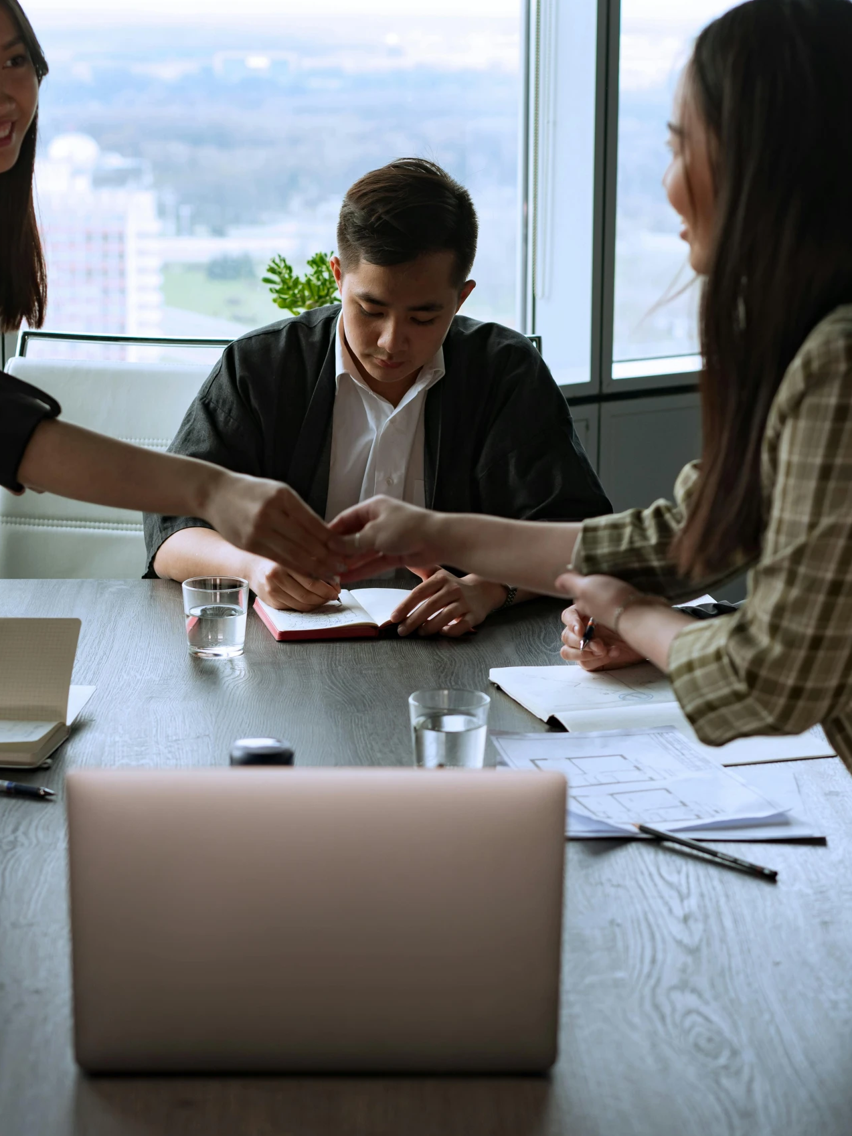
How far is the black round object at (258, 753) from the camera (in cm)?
110.6
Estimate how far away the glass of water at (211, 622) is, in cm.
178.7
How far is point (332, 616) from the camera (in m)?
1.911
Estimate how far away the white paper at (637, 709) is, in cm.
158.2
